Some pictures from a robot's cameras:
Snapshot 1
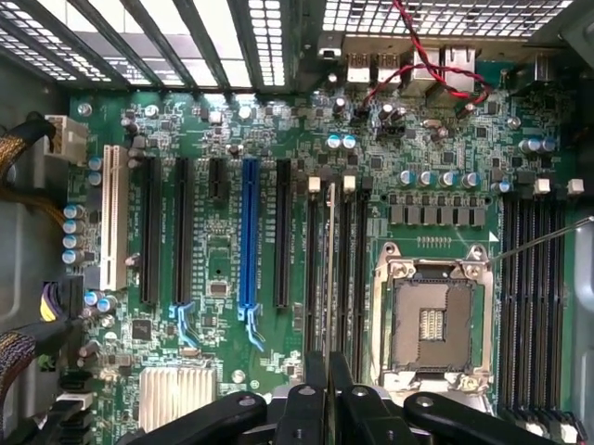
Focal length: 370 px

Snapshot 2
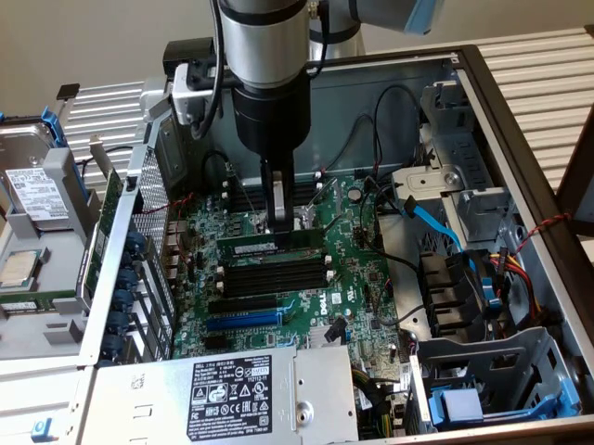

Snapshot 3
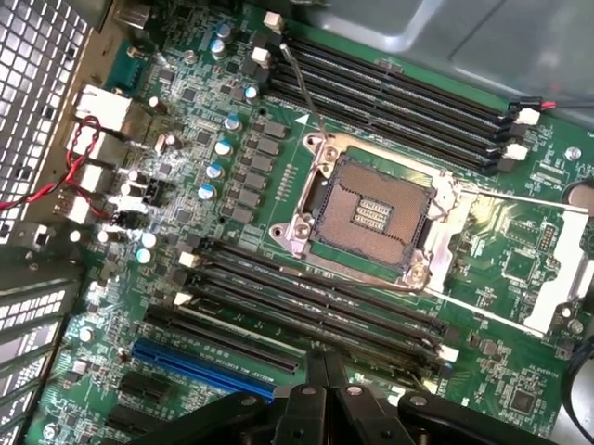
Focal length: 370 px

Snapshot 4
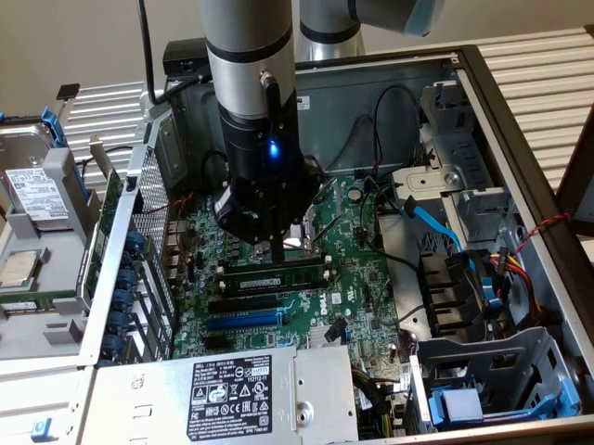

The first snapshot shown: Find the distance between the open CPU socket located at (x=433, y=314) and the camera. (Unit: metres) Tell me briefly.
Depth: 0.230 m.
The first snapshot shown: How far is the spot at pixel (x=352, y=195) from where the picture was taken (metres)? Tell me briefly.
Looks like 0.219 m.
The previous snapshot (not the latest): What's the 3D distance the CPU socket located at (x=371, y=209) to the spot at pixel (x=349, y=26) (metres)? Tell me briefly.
Around 0.105 m, point to point.
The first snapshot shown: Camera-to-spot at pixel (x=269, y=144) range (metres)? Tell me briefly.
Maybe 0.230 m.
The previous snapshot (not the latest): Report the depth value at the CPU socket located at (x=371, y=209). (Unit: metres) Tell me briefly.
Looks like 0.212 m.
